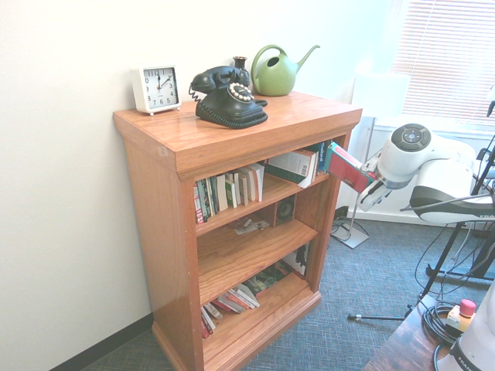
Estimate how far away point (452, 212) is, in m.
0.576
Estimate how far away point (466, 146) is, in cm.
62.0
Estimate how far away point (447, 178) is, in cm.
59.9
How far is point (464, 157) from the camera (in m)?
0.610
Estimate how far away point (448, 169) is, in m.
0.605
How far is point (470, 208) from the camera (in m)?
0.558
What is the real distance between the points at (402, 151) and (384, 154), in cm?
6.0
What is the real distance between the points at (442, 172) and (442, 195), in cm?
4.9
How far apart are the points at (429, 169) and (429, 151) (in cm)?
4.1
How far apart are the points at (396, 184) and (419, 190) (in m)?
0.107
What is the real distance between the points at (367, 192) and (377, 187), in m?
0.026
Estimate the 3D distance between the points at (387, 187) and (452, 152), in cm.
17.2
